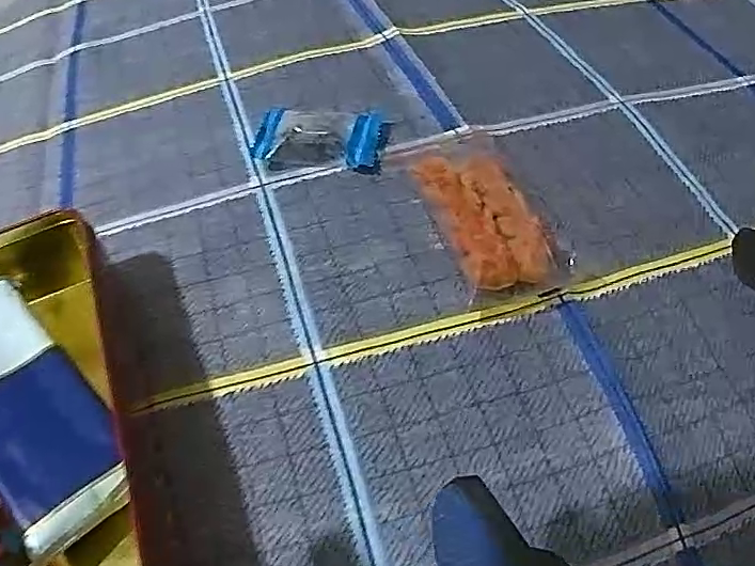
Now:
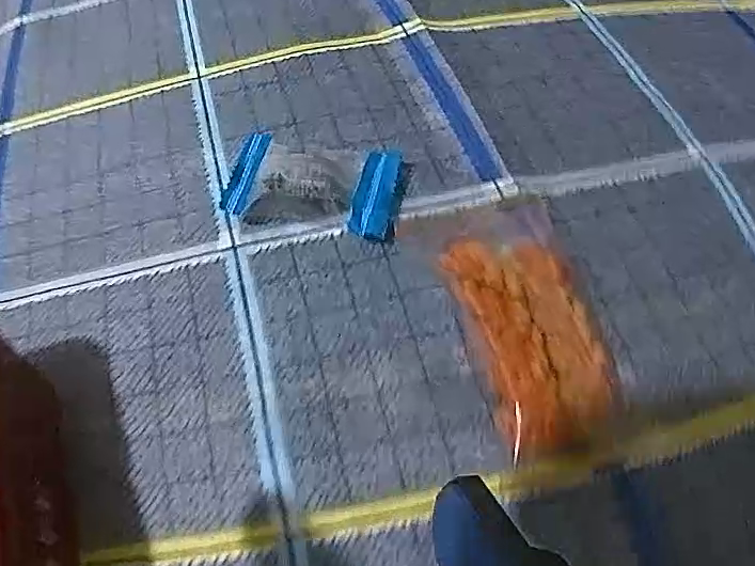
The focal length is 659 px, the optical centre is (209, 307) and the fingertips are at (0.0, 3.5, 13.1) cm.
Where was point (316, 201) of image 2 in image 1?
[321, 146]
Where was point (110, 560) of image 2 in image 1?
[179, 395]
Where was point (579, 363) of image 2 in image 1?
[523, 230]
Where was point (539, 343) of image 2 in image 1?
[490, 217]
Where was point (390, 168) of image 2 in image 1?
[375, 124]
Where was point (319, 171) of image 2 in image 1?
[323, 124]
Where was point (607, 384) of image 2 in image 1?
[546, 246]
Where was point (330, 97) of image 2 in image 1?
[328, 85]
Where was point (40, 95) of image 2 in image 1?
[98, 99]
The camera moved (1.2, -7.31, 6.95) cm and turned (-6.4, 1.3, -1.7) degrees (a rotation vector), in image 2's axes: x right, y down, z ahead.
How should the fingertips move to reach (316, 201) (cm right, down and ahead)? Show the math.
Match in image 1: (321, 146)
Lens distortion: small
Corrected for the turn = (321, 146) rotated by (6.4, -1.3, 1.7) degrees = (315, 70)
Parallax in y = 70 - 201 = -131 px
Pixels from centre = 70 - 307 = -237 px
Depth = (focal length * move down - pixels from centre * move ahead) / parallax = (659 * (-7.31) - (-237) * 6.95) / (-131) = (-4817.29 - (-1647.15)) / (-131) = -3170.14 / (-131) = 24.2 cm
Right of the camera = (x - centre x) * depth / focal length = (316 - 209) * 24.2 / 659 = 3.9 cm
Down from the camera = (y - centre y) * depth / focal length = (201 - 307) * 24.2 / 659 = -3.9 cm
Offset = (right, down, depth) - fingertips = (3.9, -3.9, 24.2) - (0.0, 3.5, 13.1) = (3.9, -7.4, 11.1) cm
Would the fingertips close on that exact spot? no
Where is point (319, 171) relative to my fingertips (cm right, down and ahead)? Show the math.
Match in image 1: (323, 124)
Lens distortion: small
Corrected for the turn = (323, 124) rotated by (6.4, -1.3, 1.7) degrees = (318, 46)
Parallax in y = 46 - 171 = -125 px
Pixels from centre = 46 - 307 = -261 px
Depth = (focal length * move down - pixels from centre * move ahead) / parallax = (659 * (-7.31) - (-261) * 6.95) / (-125) = (-4817.29 - (-1813.95)) / (-125) = -3003.34 / (-125) = 24.0 cm
Right of the camera = (x - centre x) * depth / focal length = (319 - 209) * 24.0 / 659 = 4.0 cm
Down from the camera = (y - centre y) * depth / focal length = (171 - 307) * 24.0 / 659 = -5.0 cm
Offset = (right, down, depth) - fingertips = (4.0, -5.0, 24.0) - (0.0, 3.5, 13.1) = (4.0, -8.5, 10.9) cm
Would the fingertips close on that exact spot? no
